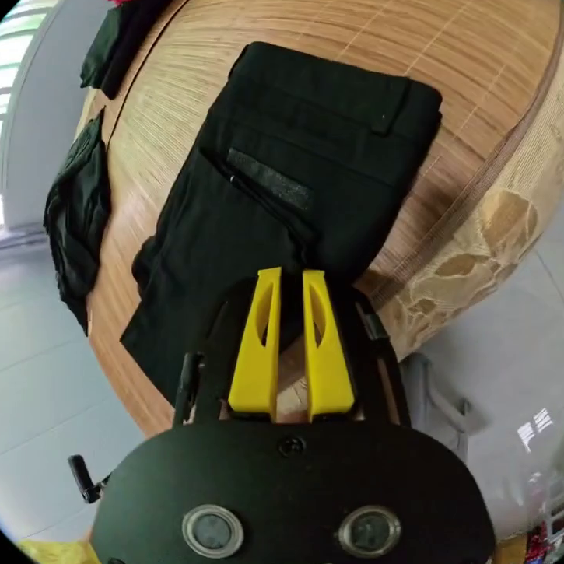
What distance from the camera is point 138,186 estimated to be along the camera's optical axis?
1.225ft

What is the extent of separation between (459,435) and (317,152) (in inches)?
38.24

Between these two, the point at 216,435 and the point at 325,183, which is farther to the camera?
the point at 325,183

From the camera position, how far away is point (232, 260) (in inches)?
9.47

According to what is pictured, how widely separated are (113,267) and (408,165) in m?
0.706

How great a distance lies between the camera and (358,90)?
12.5 centimetres

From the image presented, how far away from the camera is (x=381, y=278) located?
0.180 metres

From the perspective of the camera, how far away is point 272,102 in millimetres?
170

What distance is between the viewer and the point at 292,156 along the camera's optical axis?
0.177 meters

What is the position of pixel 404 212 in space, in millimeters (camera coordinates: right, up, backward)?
(102, 58, -157)

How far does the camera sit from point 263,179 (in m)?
0.200

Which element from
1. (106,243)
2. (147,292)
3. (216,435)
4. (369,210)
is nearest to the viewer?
(216,435)

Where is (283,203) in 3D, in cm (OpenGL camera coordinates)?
(0.1, 7.2, -19.2)

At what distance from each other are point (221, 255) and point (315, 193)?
0.436ft

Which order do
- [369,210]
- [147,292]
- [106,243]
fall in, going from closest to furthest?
[369,210]
[147,292]
[106,243]

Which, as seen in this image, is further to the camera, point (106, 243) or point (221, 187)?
point (106, 243)

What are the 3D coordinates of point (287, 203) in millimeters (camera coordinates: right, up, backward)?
(4, 71, -190)

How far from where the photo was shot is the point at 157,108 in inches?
12.12

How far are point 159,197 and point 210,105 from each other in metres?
0.181

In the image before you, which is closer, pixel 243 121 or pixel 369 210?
pixel 369 210

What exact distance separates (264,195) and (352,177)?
89 millimetres

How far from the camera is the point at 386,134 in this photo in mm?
122

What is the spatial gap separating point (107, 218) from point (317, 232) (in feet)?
2.034
